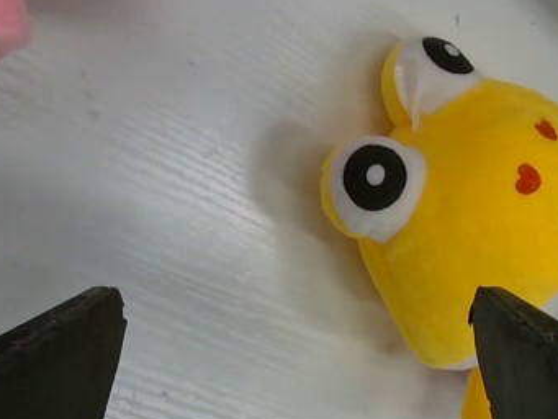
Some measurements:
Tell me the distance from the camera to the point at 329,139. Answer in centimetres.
26.7
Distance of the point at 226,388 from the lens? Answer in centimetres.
25.7
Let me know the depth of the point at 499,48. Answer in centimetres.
30.8
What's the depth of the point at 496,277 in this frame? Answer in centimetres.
22.1
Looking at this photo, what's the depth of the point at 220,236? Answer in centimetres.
24.8
